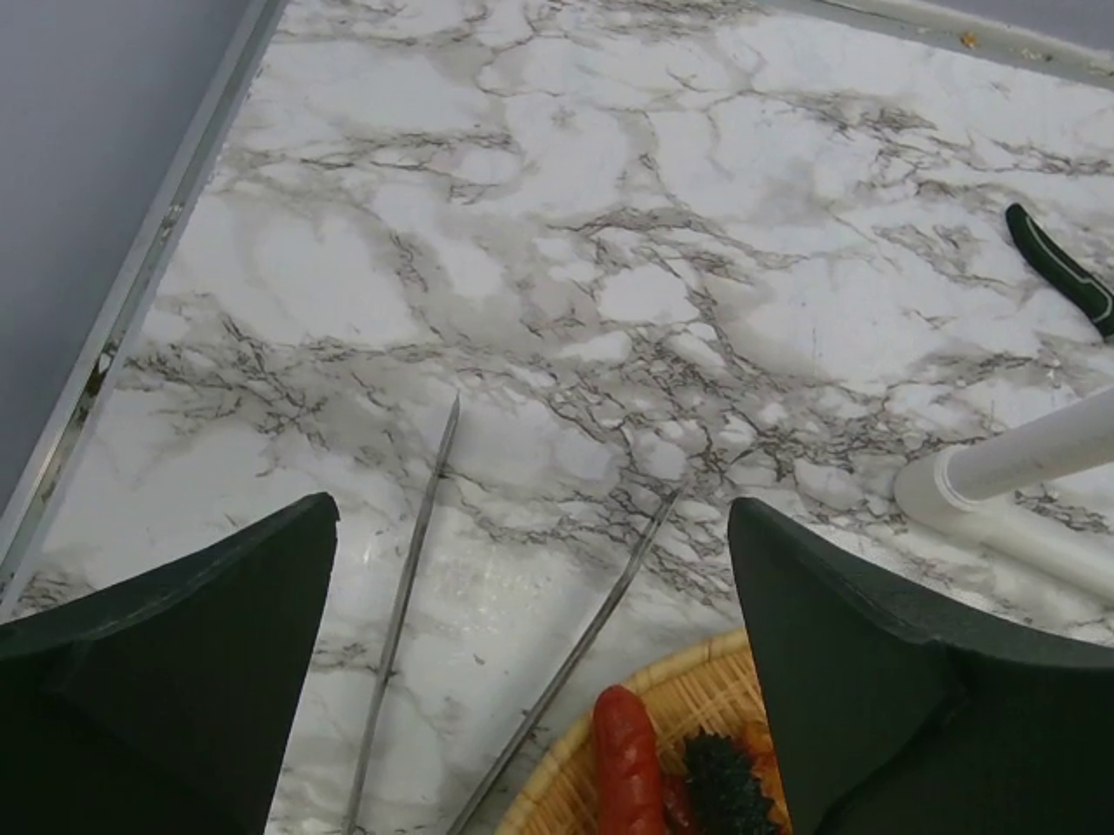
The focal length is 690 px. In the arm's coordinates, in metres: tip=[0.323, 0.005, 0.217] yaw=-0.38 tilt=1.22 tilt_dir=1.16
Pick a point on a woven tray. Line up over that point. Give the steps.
Woven tray: at (698, 688)
Spot straight below the gripper: (512, 601)
Gap right in the picture ≈ 0.087 m
Gap up in the picture ≈ -0.041 m
Picture right, in the arm's axes = (cos(yaw), sin(yaw)) = (cos(-0.38), sin(-0.38)) = (0.929, -0.371)
Picture up, in the arm's axes = (-sin(yaw), cos(yaw)) = (0.371, 0.929)
Move = gap right × picture right + gap up × picture up = 0.087 × (0.929, -0.371) + (-0.041) × (0.371, 0.929) = (0.066, -0.070) m
New position = tip + move = (0.323, 0.005) + (0.066, -0.070) = (0.389, -0.065) m
Length of the move = √(0.066² + (-0.070)²) = 0.096 m
Lined up before the move (within 0.02 m)? 0.096 ≥ 0.02, so no
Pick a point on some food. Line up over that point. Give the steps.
Food: at (629, 773)
Spot straight below the gripper: (512, 601)
Gap right in the picture ≈ 0.048 m
Gap up in the picture ≈ -0.072 m
Picture right, in the arm's axes = (cos(yaw), sin(yaw)) = (cos(-0.38), sin(-0.38)) = (0.929, -0.371)
Picture up, in the arm's axes = (-sin(yaw), cos(yaw)) = (0.371, 0.929)
Move = gap right × picture right + gap up × picture up = 0.048 × (0.929, -0.371) + (-0.072) × (0.371, 0.929) = (0.018, -0.085) m
New position = tip + move = (0.323, 0.005) + (0.018, -0.085) = (0.341, -0.080) m
Length of the move = √(0.018² + (-0.085)²) = 0.087 m
Lined up before the move (within 0.02 m)? 0.087 ≥ 0.02, so no
